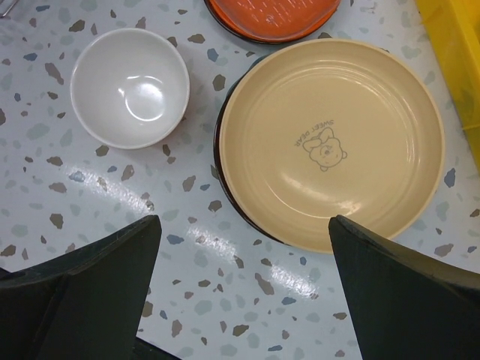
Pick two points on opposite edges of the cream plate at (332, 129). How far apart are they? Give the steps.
Actual size: about 20.1 cm
Edges: (222, 169), (439, 118)
Size in pixels = sqrt((439 - 222)^2 + (169 - 118)^2) = 223 px
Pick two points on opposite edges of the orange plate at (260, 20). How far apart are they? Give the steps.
Actual size: about 11.0 cm
Edges: (220, 21), (325, 21)
Size in pixels = 325 - 220 = 105 px
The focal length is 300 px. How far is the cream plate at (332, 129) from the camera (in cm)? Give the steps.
Depth = focal length * actual size / size in pixels = 300 * 20.1 / 223 = 27.0 cm
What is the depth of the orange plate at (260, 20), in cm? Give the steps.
Depth = focal length * actual size / size in pixels = 300 * 11.0 / 105 = 31.4 cm
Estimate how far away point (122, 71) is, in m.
0.32
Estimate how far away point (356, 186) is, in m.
0.28
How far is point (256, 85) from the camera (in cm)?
28.2
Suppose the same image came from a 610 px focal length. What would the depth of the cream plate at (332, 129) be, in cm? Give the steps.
Depth = focal length * actual size / size in pixels = 610 * 20.1 / 223 = 55.0 cm
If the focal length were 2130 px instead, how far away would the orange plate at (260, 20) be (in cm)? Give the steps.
Depth = focal length * actual size / size in pixels = 2130 * 11.0 / 105 = 223.1 cm
